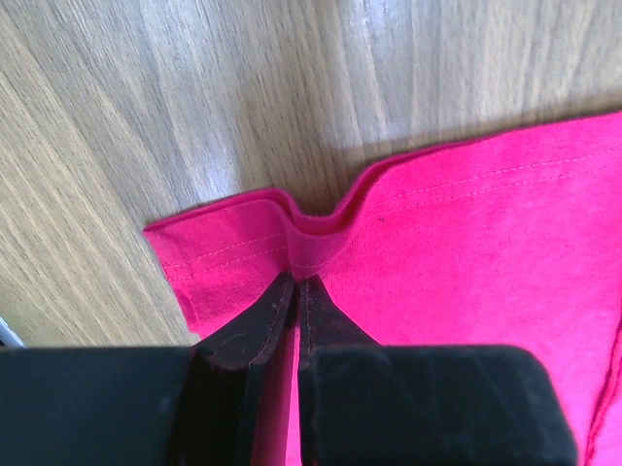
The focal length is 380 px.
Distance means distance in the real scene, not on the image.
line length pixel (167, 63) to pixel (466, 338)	16.6 centimeters.
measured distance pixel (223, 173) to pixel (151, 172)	2.4 centimeters.
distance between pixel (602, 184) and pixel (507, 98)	5.2 centimeters.
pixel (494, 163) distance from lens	13.0 centimeters.
